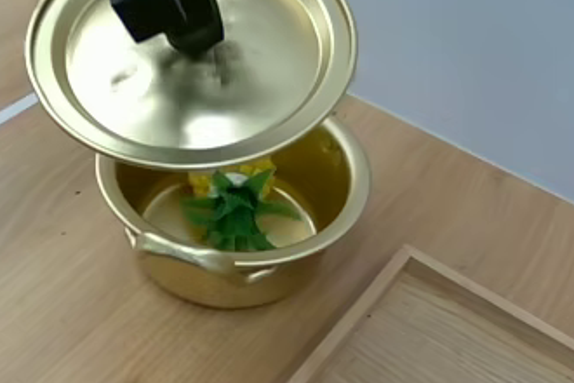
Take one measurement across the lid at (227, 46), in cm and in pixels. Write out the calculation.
Real size ≈ 17.1 cm
Edge pixels: (37, 93), (352, 16)
Size in the image = √((352 − 37)² + (93 − 16)²) = 324 px
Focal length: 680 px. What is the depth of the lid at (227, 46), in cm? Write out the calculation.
Depth = focal length × real size ÷ size in the image = 680 × 17.1 ÷ 324 = 35.9 cm
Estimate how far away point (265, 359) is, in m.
0.401
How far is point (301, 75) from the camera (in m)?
0.353
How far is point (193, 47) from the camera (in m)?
0.341
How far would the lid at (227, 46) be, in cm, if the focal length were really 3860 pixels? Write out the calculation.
Depth = focal length × real size ÷ size in the image = 3860 × 17.1 ÷ 324 = 203.7 cm
